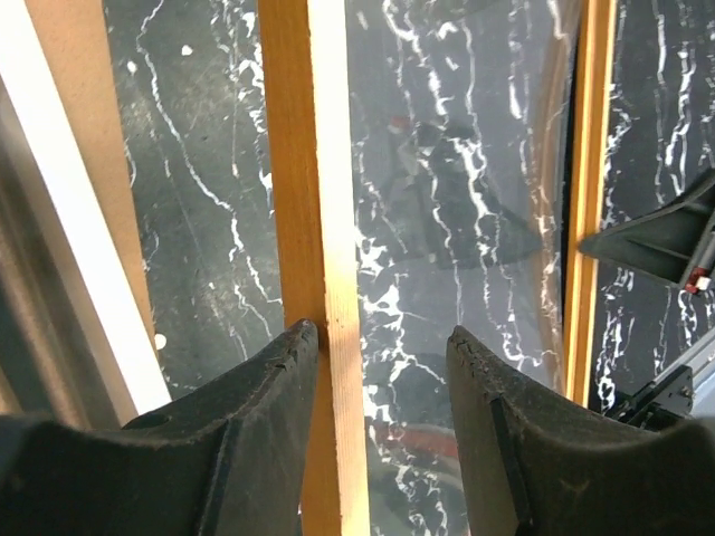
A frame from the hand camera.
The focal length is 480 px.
[request] What's the camera's distance to pixel [421, 335]? Use metres.
[reply] 0.345 meters
[request] What distance is pixel [622, 370] from the camera at? Use metres.
[reply] 0.489 meters
[request] Find the real distance, not the image one, between pixel [622, 370] and pixel [558, 376]. Use metres.
[reply] 0.112 meters
[request] Compute the depth of pixel [155, 155] in camera coordinates. Use metres.
[reply] 0.242 meters
